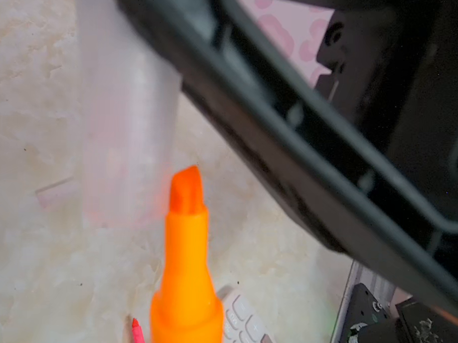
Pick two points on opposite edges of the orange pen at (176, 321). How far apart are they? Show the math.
True size ≈ 1.4 cm
Edge pixels: (150, 321), (222, 322)
Size in the image = sqrt((222 - 150)^2 + (322 - 321)^2) = 72 px
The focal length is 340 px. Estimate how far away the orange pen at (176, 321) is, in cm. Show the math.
Distance from the camera = focal length * true size / size in the image = 340 * 1.4 / 72 = 6.6 cm
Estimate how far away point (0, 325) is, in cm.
23.1
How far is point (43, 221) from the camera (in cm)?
28.1
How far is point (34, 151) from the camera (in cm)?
30.7
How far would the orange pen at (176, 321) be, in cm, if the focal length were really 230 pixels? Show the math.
Distance from the camera = focal length * true size / size in the image = 230 * 1.4 / 72 = 4.5 cm
